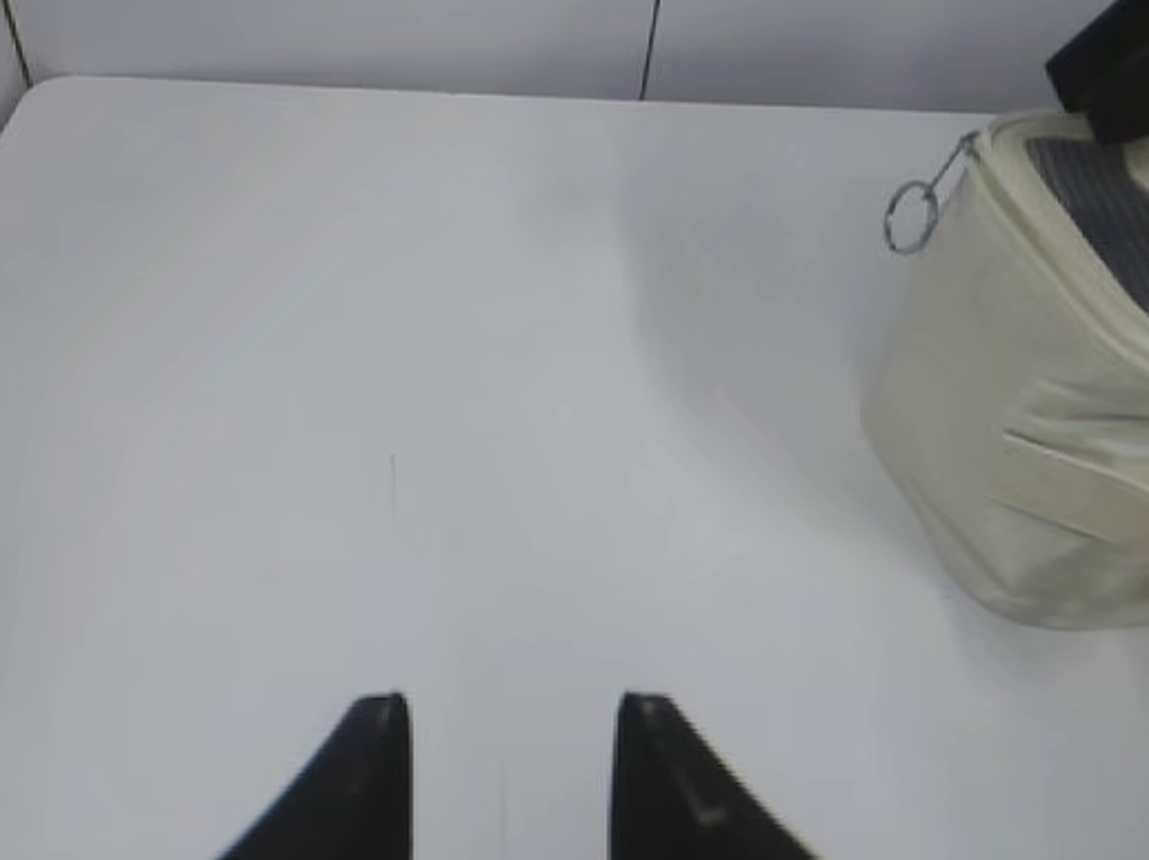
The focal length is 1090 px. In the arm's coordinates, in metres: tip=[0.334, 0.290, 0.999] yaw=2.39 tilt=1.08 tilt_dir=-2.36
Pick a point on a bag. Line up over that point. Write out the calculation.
Bag: at (1032, 407)
Spot straight below the gripper: below the picture
Error right in the picture ~ 0.185 m
Error up in the picture ~ 0.203 m
Picture right, in the arm's axes = (cos(yaw), sin(yaw)) = (cos(2.39), sin(2.39)) = (-0.731, 0.683)
Picture up, in the arm's axes = (-sin(yaw), cos(yaw)) = (-0.683, -0.731)
Move = error right * picture right + error up * picture up = 0.185 * (-0.731, 0.683) + 0.203 * (-0.683, -0.731) = (-0.274, -0.022) m
New position = tip + move = (0.334, 0.290) + (-0.274, -0.022) = (0.060, 0.268) m
Distance to move = sqrt((-0.274)**2 + (-0.022)**2) = 0.275 m
Lined up already (within 0.02 m)? 0.275 >= 0.02, so no
